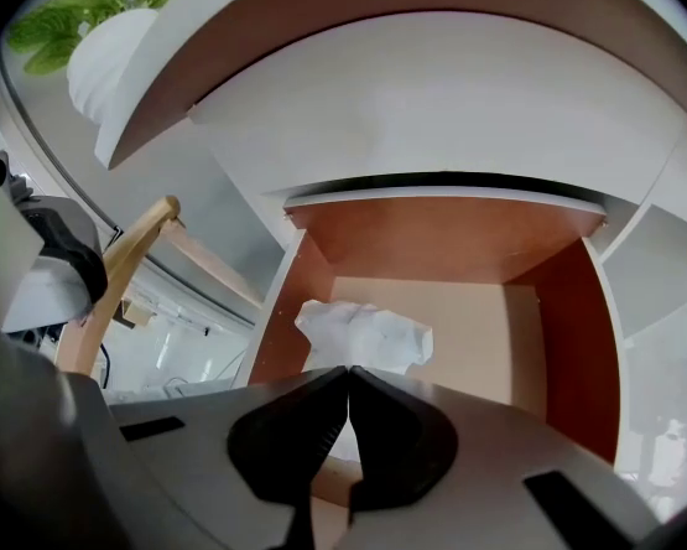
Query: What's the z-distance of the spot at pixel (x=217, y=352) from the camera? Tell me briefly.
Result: Somewhere near 83.8 cm.
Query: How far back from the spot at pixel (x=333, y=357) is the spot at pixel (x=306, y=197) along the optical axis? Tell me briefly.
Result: Approximately 3.5 cm.
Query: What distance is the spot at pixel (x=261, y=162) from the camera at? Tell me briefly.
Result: Looks like 10.9 cm.
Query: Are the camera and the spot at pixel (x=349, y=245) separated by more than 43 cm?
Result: no
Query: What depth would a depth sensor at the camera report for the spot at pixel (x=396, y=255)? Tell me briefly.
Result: About 19.7 cm from the camera.
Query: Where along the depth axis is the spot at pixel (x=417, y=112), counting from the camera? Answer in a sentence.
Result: Its depth is about 6.6 cm.
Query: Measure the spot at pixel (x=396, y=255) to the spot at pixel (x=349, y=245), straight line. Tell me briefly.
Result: Looks like 5.2 cm.
